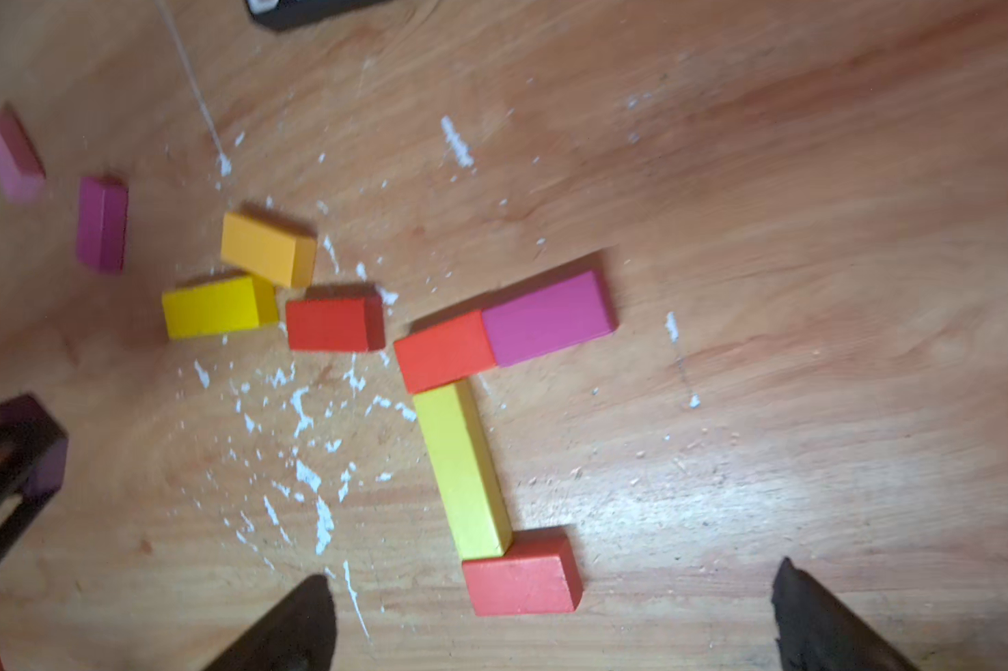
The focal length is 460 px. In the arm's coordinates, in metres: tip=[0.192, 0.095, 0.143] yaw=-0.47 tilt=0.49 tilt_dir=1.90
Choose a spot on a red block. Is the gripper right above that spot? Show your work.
Red block: pixel (530, 580)
Going straight down, the gripper lands at: (659, 416)
Gap right in the image ≈ -0.060 m
Gap up in the image ≈ -0.084 m
Image right, in the arm's axes = (cos(yaw), sin(yaw)) = (cos(-0.47), sin(-0.47)) = (0.892, -0.453)
Image up, in the arm's axes = (-sin(yaw), cos(yaw)) = (0.453, 0.892)
Move = gap right × image right + gap up × image up = -0.060 × (0.892, -0.453) + (-0.084) × (0.453, 0.892) = (-0.092, -0.048) m
New position = tip + move = (0.192, 0.095) + (-0.092, -0.048) = (0.100, 0.047) m
Distance to move = √((-0.092)² + (-0.048)²) = 0.104 m
Lined up (within 0.02 m)? 0.104 ≥ 0.02, so no
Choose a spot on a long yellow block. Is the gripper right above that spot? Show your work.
Long yellow block: pixel (443, 407)
Going straight down, the gripper lands at: (659, 416)
Gap right in the image ≈ -0.111 m
Gap up in the image ≈ -0.005 m
Image right, in the arm's axes = (cos(yaw), sin(yaw)) = (cos(-0.47), sin(-0.47)) = (0.892, -0.453)
Image up, in the arm's axes = (-sin(yaw), cos(yaw)) = (0.453, 0.892)
Move = gap right × image right + gap up × image up = -0.111 × (0.892, -0.453) + (-0.005) × (0.453, 0.892) = (-0.101, 0.046) m
New position = tip + move = (0.192, 0.095) + (-0.101, 0.046) = (0.091, 0.141) m
Distance to move = √((-0.101)² + 0.046²) = 0.111 m
Lined up (within 0.02 m)? 0.111 ≥ 0.02, so no
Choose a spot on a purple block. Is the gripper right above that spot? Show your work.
Purple block: pixel (562, 316)
Going straight down, the gripper lands at: (659, 416)
Gap right in the image ≈ -0.044 m
Gap up in the image ≈ 0.044 m
Image right, in the arm's axes = (cos(yaw), sin(yaw)) = (cos(-0.47), sin(-0.47)) = (0.892, -0.453)
Image up, in the arm's axes = (-sin(yaw), cos(yaw)) = (0.453, 0.892)
Move = gap right × image right + gap up × image up = -0.044 × (0.892, -0.453) + 0.044 × (0.453, 0.892) = (-0.019, 0.059) m
New position = tip + move = (0.192, 0.095) + (-0.019, 0.059) = (0.173, 0.154) m
Distance to move = √((-0.019)² + 0.059²) = 0.062 m
Lined up (within 0.02 m)? 0.062 ≥ 0.02, so no
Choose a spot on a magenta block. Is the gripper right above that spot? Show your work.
Magenta block: pixel (102, 196)
Going straight down, the gripper lands at: (659, 416)
Gap right in the image ≈ -0.385 m
Gap up in the image ≈ 0.108 m
Image right, in the arm's axes = (cos(yaw), sin(yaw)) = (cos(-0.47), sin(-0.47)) = (0.892, -0.453)
Image up, in the arm's axes = (-sin(yaw), cos(yaw)) = (0.453, 0.892)
Move = gap right × image right + gap up × image up = -0.385 × (0.892, -0.453) + 0.108 × (0.453, 0.892) = (-0.294, 0.271) m
New position = tip + move = (0.192, 0.095) + (-0.294, 0.271) = (-0.102, 0.366) m
Distance to move = √((-0.294)² + 0.271²) = 0.400 m
Lined up (within 0.02 m)? 0.400 ≥ 0.02, so no
